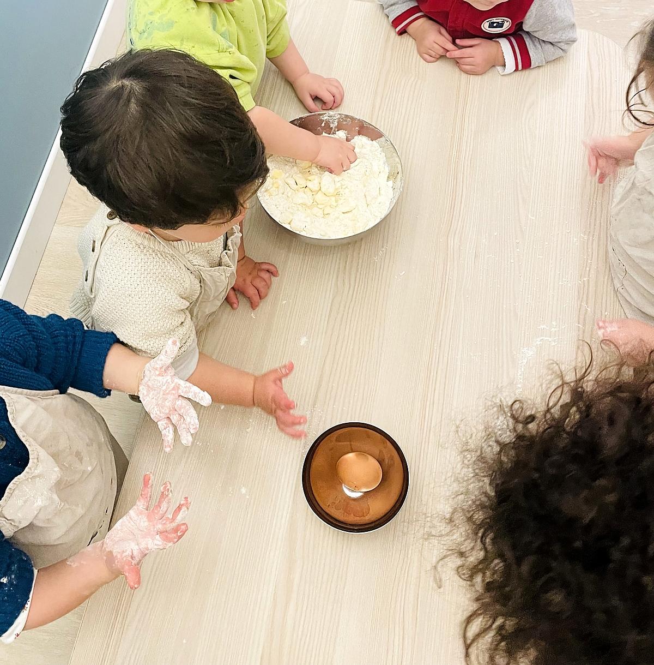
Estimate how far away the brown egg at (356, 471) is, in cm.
70.3
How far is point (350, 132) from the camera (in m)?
0.946
